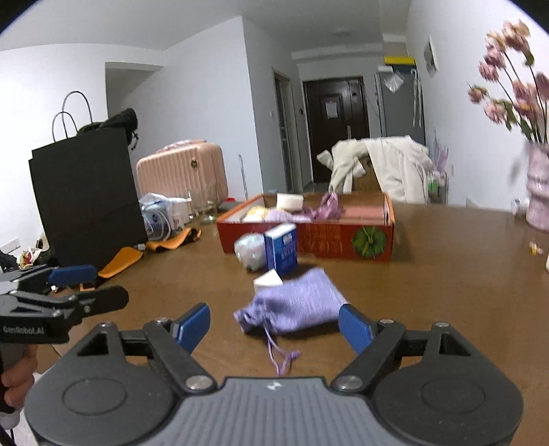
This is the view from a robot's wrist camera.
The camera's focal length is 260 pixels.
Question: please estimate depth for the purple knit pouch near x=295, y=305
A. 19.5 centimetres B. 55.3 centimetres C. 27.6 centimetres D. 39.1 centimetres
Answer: C.

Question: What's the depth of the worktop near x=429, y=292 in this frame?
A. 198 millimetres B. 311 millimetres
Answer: B.

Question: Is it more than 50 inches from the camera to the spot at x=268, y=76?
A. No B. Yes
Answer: B.

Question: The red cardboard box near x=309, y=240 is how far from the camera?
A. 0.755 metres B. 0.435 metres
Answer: B.

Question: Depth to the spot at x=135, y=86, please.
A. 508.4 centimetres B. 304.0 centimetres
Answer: B.

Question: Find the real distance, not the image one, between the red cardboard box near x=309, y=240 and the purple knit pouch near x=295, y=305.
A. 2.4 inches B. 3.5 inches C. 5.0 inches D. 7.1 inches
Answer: D.

